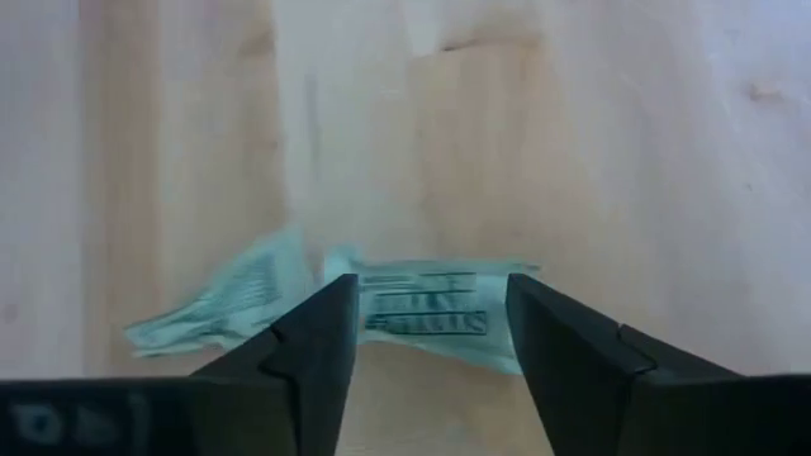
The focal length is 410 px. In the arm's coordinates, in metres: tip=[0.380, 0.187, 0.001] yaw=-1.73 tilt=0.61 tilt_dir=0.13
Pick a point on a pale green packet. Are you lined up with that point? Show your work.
Pale green packet: pixel (432, 302)
Going straight down, the gripper lands at: (444, 297)
Offset right in the image ≈ -0.004 m
Offset up in the image ≈ -0.002 m
Image right, in the arm's axes = (cos(yaw), sin(yaw)) = (cos(-1.73), sin(-1.73)) = (-0.159, -0.987)
Image up, in the arm's axes = (-sin(yaw), cos(yaw)) = (0.987, -0.159)
Move = offset right · image right + offset up · image up = -0.004 · (-0.159, -0.987) + (-0.002) · (0.987, -0.159) = (-0.001, 0.004) m
New position = tip + move = (0.380, 0.187) + (-0.001, 0.004) = (0.379, 0.191) m
Length of the move = √((-0.001)² + 0.004²) = 0.004 m
Lined up (within 0.02 m)? 0.004 < 0.02, so yes
